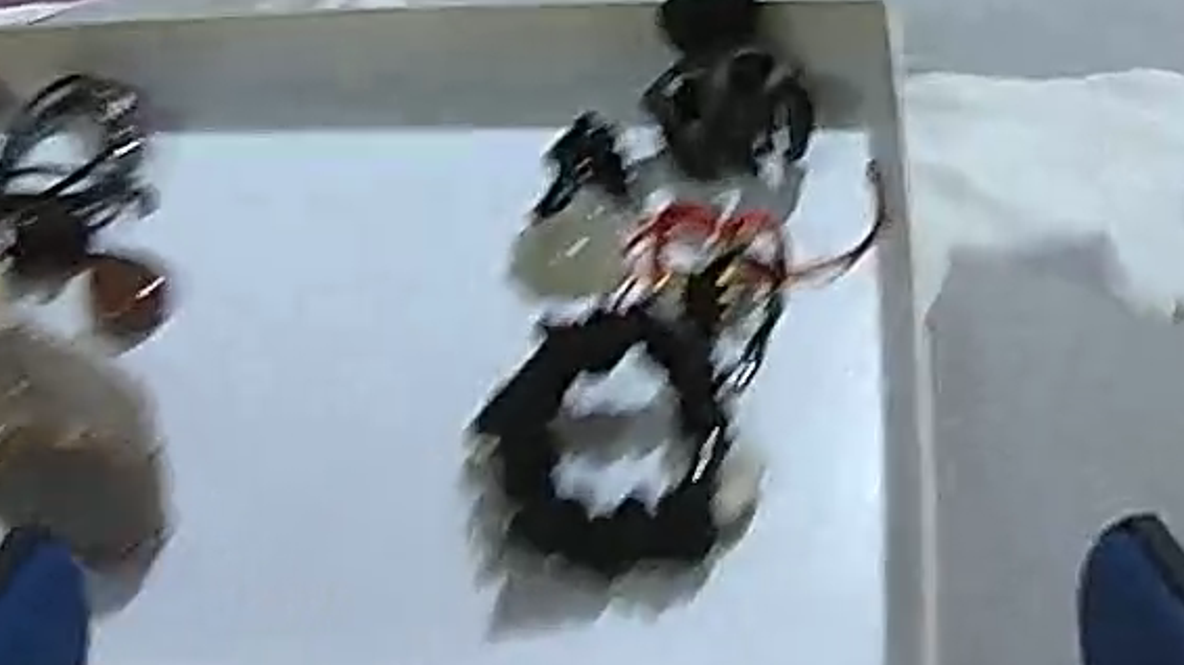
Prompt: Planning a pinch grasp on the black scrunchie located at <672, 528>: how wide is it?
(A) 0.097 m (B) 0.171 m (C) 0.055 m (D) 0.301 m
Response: C

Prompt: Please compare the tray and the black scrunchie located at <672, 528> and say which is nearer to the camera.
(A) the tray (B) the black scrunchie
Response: B

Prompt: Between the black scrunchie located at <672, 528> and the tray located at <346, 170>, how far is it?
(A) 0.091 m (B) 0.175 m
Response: B

